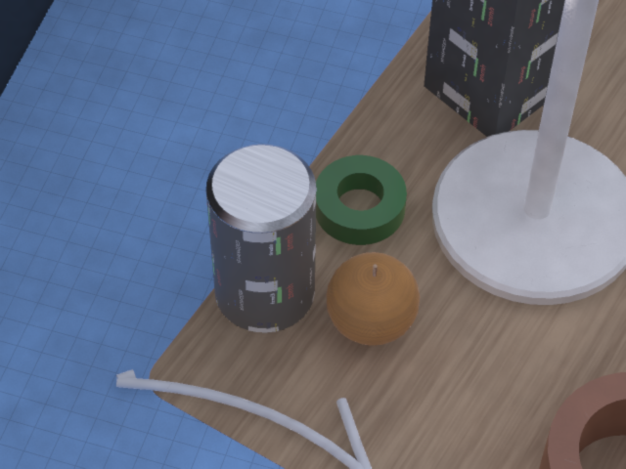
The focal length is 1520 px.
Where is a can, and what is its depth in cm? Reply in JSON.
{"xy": [262, 236], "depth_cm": 89.6}
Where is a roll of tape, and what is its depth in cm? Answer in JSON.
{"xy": [360, 221], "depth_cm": 101.9}
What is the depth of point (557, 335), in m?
0.991
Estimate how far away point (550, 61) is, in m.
1.060
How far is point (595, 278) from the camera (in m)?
1.000
